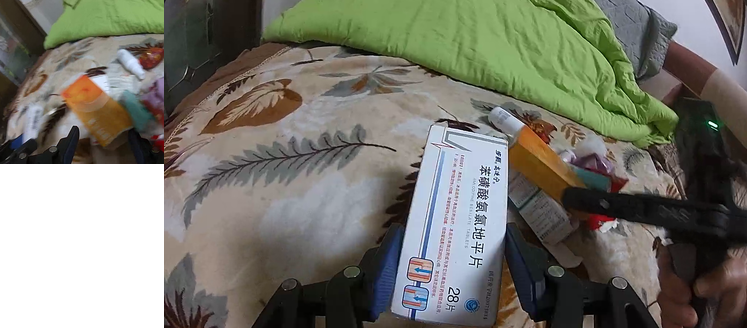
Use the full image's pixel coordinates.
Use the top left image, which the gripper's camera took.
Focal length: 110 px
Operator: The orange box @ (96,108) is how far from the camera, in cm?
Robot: The orange box @ (96,108) lies at roughly 12.0 centimeters from the camera.
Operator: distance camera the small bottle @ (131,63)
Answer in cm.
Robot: The distance from the camera to the small bottle @ (131,63) is 19.3 centimeters.
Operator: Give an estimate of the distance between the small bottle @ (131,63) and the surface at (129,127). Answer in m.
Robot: Between the small bottle @ (131,63) and the surface at (129,127), the distance is 0.138 meters.
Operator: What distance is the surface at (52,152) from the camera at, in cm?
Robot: The surface at (52,152) appears at a camera distance of 7.0 centimeters.
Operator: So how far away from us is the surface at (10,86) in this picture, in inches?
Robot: The estimated depth of the surface at (10,86) from the camera is 32.6 inches.
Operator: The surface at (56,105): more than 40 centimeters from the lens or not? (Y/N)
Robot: N
